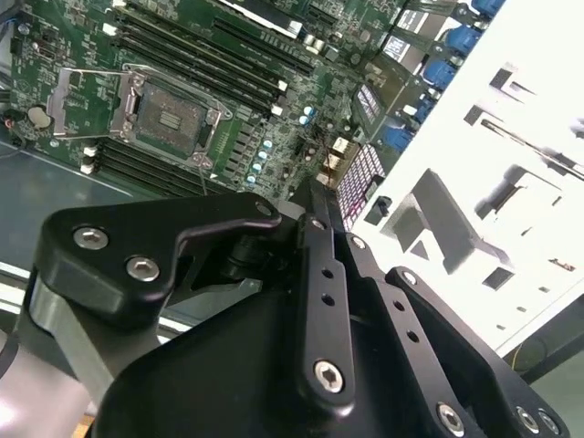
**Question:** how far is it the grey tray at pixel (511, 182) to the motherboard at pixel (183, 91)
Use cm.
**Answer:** Looks like 33.5 cm.

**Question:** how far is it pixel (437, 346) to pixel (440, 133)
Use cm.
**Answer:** Looks like 12.1 cm.

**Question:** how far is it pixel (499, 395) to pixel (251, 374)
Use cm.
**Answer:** Looks like 5.7 cm.

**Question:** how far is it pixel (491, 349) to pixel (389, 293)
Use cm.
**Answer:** Looks like 3.1 cm.

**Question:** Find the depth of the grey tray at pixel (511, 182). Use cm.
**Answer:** I'd estimate 36.8 cm.

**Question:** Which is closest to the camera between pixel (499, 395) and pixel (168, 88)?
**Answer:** Pixel (499, 395) is closer to the camera.

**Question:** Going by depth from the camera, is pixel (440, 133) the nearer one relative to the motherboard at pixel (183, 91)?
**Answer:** yes

